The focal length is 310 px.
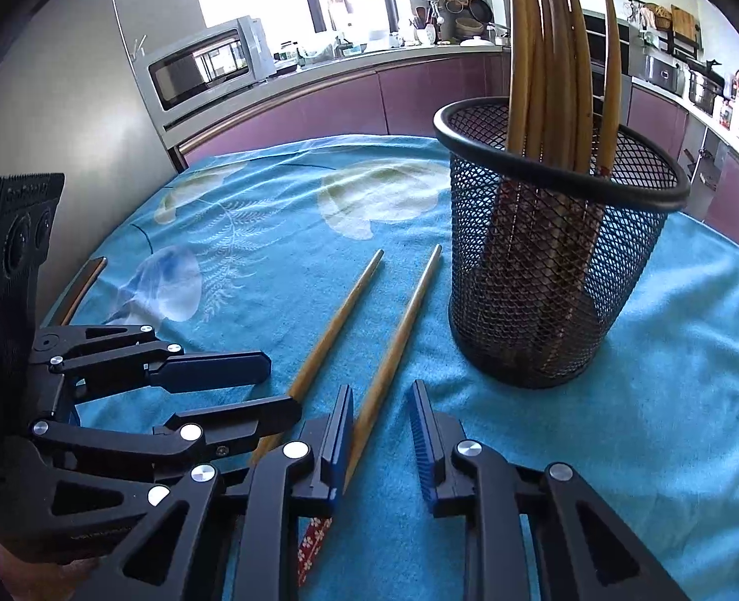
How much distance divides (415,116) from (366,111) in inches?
12.71

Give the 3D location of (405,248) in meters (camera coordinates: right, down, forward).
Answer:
(0.023, -0.033, 0.191)

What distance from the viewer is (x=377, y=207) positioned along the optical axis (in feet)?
0.753

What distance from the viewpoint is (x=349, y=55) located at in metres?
1.199

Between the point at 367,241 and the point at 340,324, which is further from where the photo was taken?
the point at 367,241

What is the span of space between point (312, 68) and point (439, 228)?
2.693ft

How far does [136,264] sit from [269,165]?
0.644 ft

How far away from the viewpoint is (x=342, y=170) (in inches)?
11.16

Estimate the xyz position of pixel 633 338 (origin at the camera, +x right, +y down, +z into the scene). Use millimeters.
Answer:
(140, 17, 116)

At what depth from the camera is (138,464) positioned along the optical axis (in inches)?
2.40

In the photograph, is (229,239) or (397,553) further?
(229,239)

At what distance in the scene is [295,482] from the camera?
0.214 ft

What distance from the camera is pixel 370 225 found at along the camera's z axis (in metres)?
0.215

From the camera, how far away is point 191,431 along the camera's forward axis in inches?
3.17

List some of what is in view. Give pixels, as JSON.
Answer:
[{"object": "black mesh cup", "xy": [551, 281]}, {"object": "microwave", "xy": [203, 68]}]

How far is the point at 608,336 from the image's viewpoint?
122mm

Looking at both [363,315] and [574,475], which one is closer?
[574,475]

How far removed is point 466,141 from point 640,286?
16.1cm
